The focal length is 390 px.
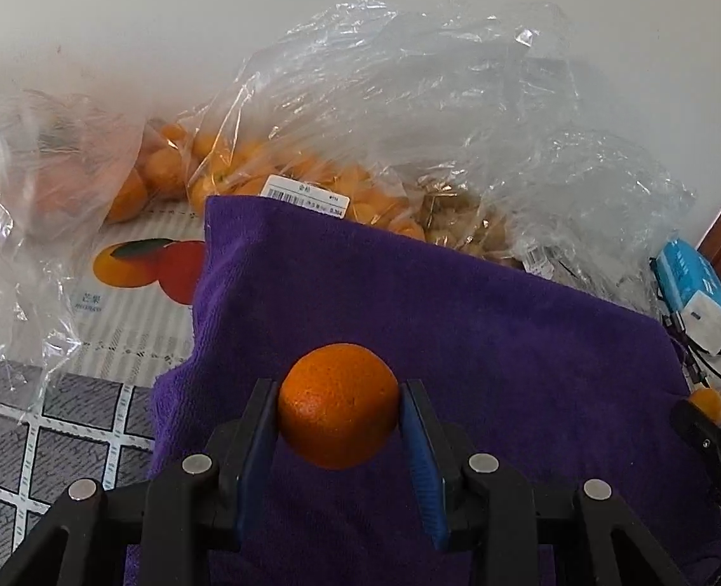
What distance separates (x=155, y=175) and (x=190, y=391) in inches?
7.08

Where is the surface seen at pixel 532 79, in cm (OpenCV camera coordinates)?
(14.7, -17.8, 27.1)

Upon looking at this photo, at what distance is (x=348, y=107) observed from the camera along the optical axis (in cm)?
25.6

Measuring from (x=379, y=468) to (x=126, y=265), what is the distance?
7.20 inches

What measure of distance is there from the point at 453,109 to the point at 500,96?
0.04 meters

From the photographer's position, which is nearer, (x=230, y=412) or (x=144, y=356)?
(x=230, y=412)

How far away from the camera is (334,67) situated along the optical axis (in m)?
0.24

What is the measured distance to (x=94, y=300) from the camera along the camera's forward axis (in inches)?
7.17

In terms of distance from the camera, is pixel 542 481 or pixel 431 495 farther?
pixel 542 481

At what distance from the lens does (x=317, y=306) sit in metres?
0.21

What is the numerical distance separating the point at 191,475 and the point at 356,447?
0.157 ft

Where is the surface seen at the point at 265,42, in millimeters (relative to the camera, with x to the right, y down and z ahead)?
(-71, -196, 254)

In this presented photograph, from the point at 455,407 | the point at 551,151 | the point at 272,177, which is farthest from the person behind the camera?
the point at 551,151

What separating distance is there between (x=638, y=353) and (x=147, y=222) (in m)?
0.39

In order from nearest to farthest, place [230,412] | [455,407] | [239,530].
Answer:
1. [239,530]
2. [230,412]
3. [455,407]

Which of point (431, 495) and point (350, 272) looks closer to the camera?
point (431, 495)

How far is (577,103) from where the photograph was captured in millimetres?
281

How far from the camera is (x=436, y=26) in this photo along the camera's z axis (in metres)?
0.19

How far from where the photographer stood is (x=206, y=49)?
0.818 ft

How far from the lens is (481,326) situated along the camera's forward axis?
0.794 feet

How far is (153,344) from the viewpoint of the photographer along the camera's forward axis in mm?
178

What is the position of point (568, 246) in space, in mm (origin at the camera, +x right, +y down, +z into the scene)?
(165, -36, 276)

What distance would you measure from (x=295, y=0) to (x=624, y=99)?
1.084 feet
